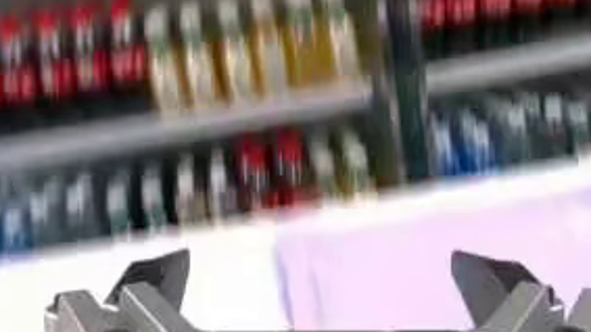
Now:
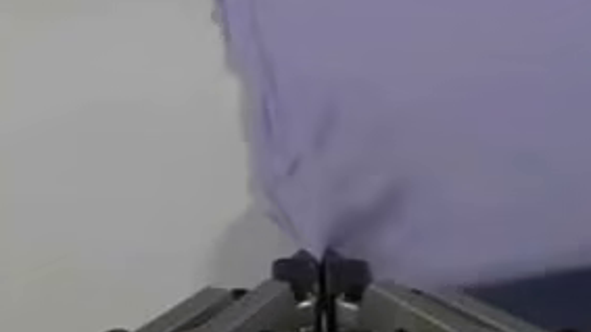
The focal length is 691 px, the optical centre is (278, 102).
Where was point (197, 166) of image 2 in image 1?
out of view
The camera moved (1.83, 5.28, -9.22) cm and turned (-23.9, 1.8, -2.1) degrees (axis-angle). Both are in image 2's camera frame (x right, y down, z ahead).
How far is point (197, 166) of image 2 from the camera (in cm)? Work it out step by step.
Same point in image 1: out of view, so can't triangulate
Estimated depth ≈ 37.4 cm
